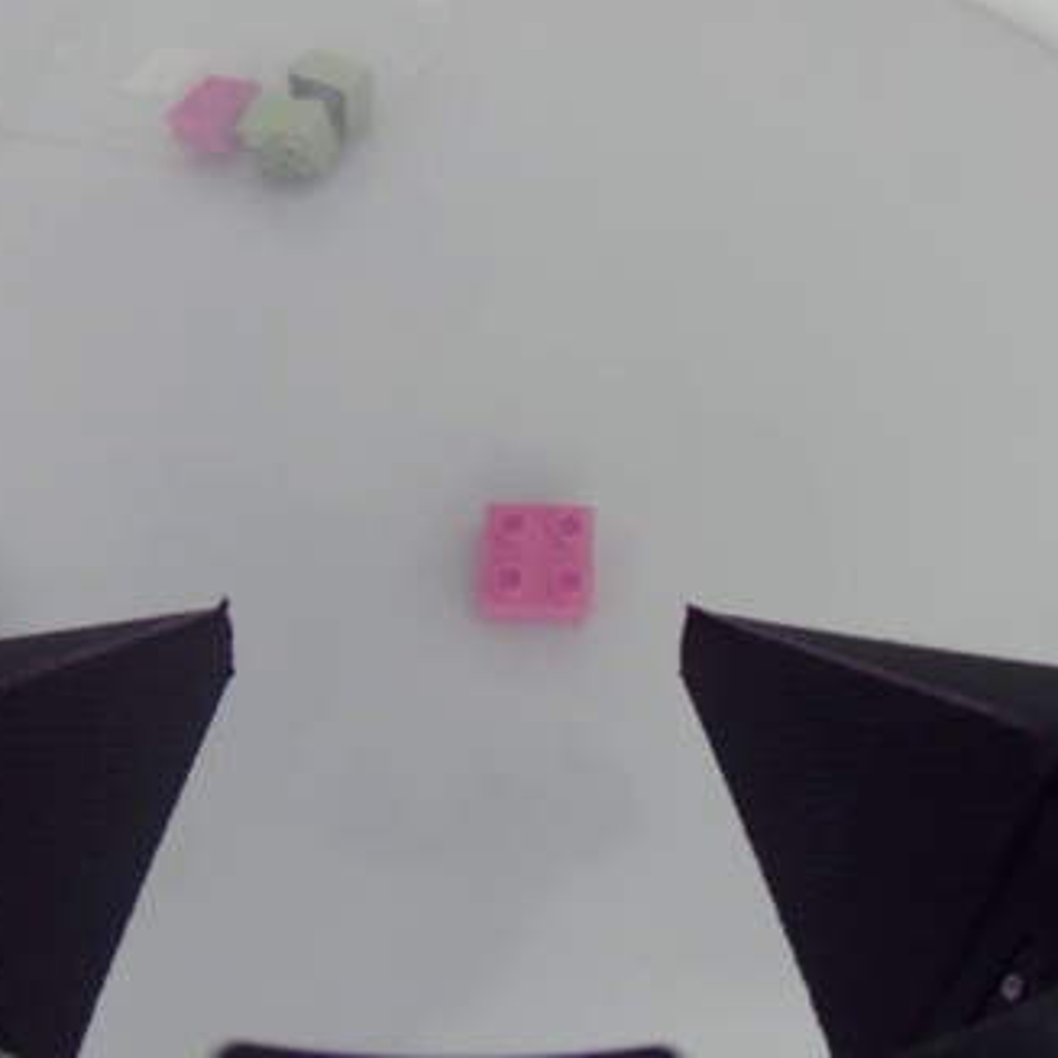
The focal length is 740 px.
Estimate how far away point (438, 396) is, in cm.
24.9
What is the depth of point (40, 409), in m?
0.253
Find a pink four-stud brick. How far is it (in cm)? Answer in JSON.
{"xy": [535, 538], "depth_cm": 20.5}
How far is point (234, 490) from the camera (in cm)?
23.6
